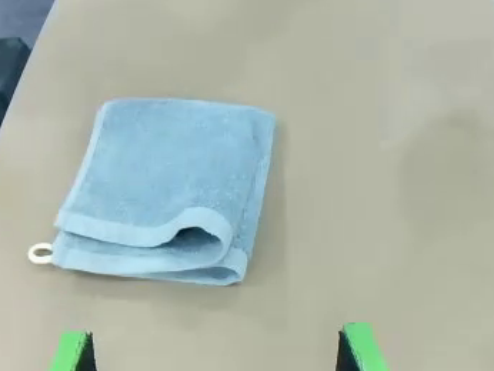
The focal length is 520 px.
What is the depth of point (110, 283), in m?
0.420
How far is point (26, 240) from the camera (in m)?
0.452
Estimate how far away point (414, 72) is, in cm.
51.4
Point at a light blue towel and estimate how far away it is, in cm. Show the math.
Pixel: (163, 204)
Endpoints: (77, 178), (261, 201)
Size in pixels = √((261 − 77)² + (201 − 178)²) = 185 px
Real size ≈ 17.0 cm
Depth = focal length × real size / size in pixels = 520 × 17.0 / 185 = 47.8 cm
